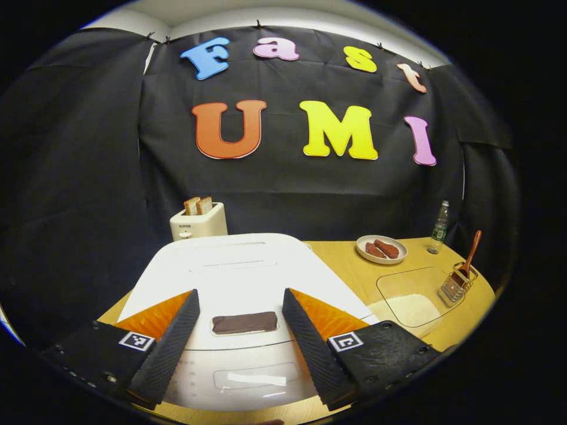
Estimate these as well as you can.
Q1. I'm checking: the toaster seen at <198, 221> further than 80 cm from the camera? True or false?
A1. False.

Q2. The point at <109, 239> is how far from the camera? Answer in centimetres. Leave out the unit.
A2. 45.8

Q3. Depth ordering question: the point at <371, 252> in front of the point at <244, 132> relative to the camera? True or false?
A3. True.

Q4. Can you tell how far the point at <146, 186> is from the camera? Answer in centimetres. Leave out the unit.
A4. 62.2

Q5. I'm checking: the point at <357, 151> further than 130 cm from the camera? True or false?
A5. False.

